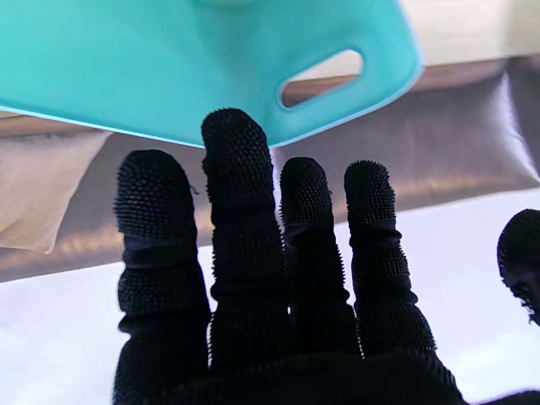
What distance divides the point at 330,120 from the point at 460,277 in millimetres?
347

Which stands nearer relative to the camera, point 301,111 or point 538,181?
point 301,111

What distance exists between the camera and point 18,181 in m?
0.431

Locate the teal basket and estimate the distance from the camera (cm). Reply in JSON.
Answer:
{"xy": [134, 62], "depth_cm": 20.3}

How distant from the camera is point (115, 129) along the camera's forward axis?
196 millimetres

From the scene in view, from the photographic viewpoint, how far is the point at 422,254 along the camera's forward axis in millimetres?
437

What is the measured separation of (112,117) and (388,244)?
0.173 meters

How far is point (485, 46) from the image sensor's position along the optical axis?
416mm

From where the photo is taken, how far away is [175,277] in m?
0.084

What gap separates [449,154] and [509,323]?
25.8 centimetres

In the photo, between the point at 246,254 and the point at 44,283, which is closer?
the point at 246,254

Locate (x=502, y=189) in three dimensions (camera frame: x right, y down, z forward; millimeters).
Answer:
(355, -20, 431)

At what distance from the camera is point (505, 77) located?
1.479 feet

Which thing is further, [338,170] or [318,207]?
[338,170]

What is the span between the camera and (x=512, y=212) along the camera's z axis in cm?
42.4

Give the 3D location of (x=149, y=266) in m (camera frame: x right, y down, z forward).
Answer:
(-0.030, 0.016, 0.081)

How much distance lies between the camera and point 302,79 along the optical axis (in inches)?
17.81

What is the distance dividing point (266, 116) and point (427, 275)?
340mm
